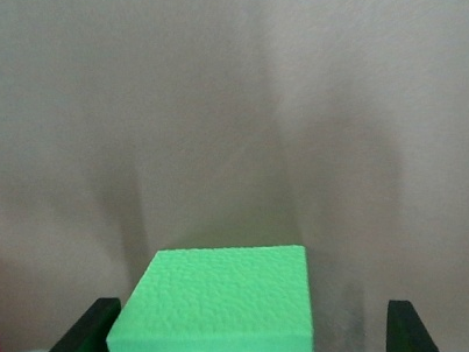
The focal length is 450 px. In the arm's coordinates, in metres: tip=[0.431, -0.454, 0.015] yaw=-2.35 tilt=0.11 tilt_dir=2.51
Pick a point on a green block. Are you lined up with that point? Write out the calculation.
Green block: pixel (211, 339)
Where the gripper would land: (254, 326)
Gap right in the image ≈ -0.010 m
Gap up in the image ≈ 0.020 m (as if seen from straight overhead; perspective puts the point's pixel below the landing spot)
Image right, in the arm's axes = (cos(yaw), sin(yaw)) = (cos(-2.35), sin(-2.35)) = (-0.703, -0.711)
Image up, in the arm's axes = (-sin(yaw), cos(yaw)) = (0.711, -0.703)
Move = gap right × image right + gap up × image up = -0.010 × (-0.703, -0.711) + 0.020 × (0.711, -0.703) = (0.021, -0.007) m
Goal = tip + move = (0.431, -0.454) + (0.021, -0.007) = (0.452, -0.461) m
Distance to move = √(0.021² + (-0.007)²) = 0.022 m
Lined up (within 0.02 m)? 0.022 ≥ 0.02, so no
